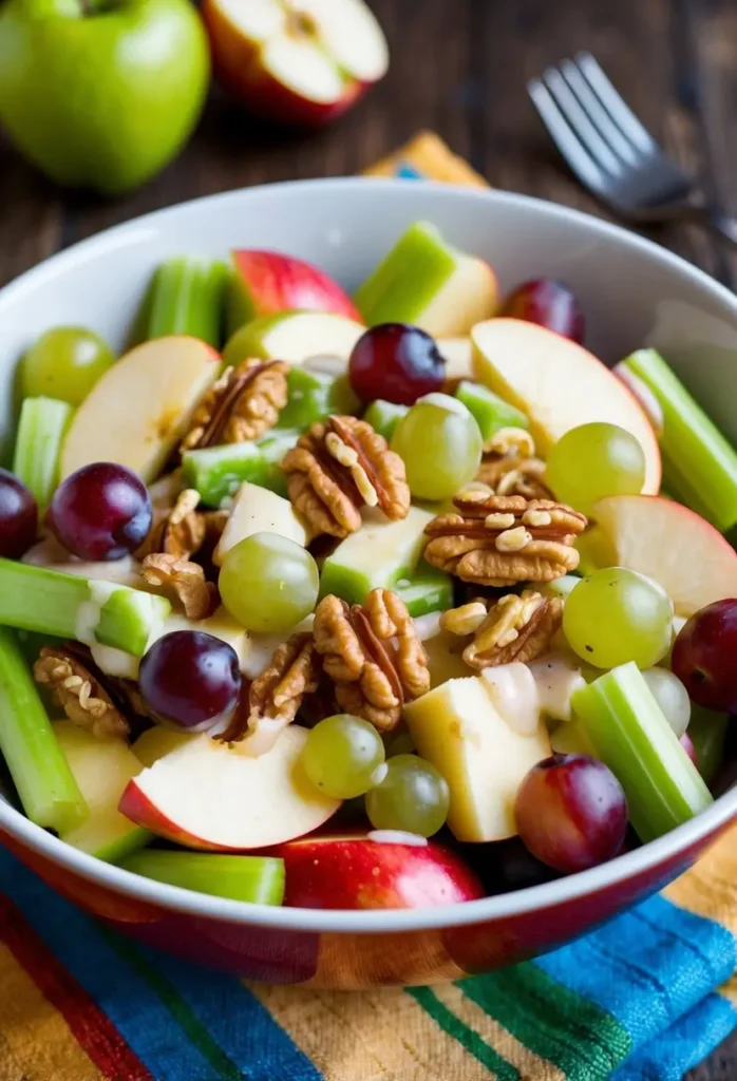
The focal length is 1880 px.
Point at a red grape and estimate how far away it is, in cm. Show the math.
Position in the image: (571, 812)
Opposite edges: (552, 756), (589, 866)
Apparent size = √((589 − 552)² + (866 − 756)²) = 116 px
True size ≈ 2.7 cm
Distance from the camera = focal length × true size / apparent size = 1880 × 2.7 / 116 = 43.8 cm
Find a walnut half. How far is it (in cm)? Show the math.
Position in the image: (372, 657)
Opposite edges: (338, 596), (398, 723)
Apparent size = √((398 − 338)² + (723 − 596)²) = 140 px
True size ≈ 3.4 cm
Distance from the camera = focal length × true size / apparent size = 1880 × 3.4 / 140 = 45.7 cm
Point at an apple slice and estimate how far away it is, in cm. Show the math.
Position in the image: (228, 796)
Opposite edges: (123, 798), (338, 800)
Apparent size = √((338 − 123)² + (800 − 798)²) = 215 px
True size ≈ 5.1 cm
Distance from the camera = focal length × true size / apparent size = 1880 × 5.1 / 215 = 44.6 cm
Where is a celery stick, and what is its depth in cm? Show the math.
Position in the image: (640, 751)
Opposite edges: (599, 677), (679, 823)
Apparent size = √((679 − 599)² + (823 − 677)²) = 166 px
True size ≈ 4.0 cm
Distance from the camera = focal length × true size / apparent size = 1880 × 4.0 / 166 = 45.3 cm
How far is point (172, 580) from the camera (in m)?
0.474
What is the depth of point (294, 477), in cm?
50.2
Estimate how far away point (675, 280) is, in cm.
56.5
